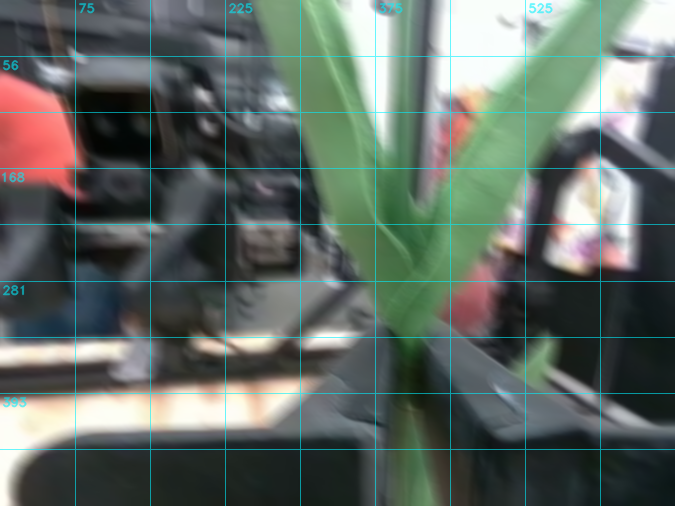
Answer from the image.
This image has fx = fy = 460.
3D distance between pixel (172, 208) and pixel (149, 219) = 4.0 cm
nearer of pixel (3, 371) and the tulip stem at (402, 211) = the tulip stem at (402, 211)
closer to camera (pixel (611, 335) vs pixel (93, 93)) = pixel (93, 93)
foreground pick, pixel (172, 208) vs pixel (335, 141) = pixel (335, 141)
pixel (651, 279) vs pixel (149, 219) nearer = pixel (149, 219)
